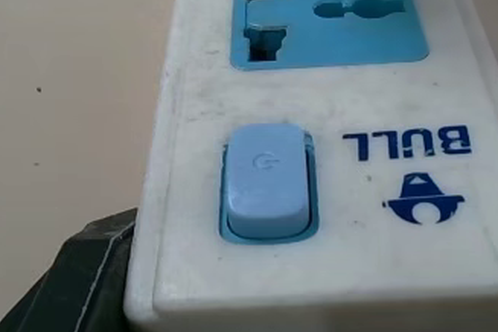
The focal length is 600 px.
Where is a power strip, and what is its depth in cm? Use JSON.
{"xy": [351, 233], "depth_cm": 7.3}
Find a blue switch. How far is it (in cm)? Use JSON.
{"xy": [265, 195], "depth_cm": 7.3}
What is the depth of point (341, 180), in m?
0.078
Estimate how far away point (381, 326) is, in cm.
7.0
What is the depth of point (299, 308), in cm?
6.8
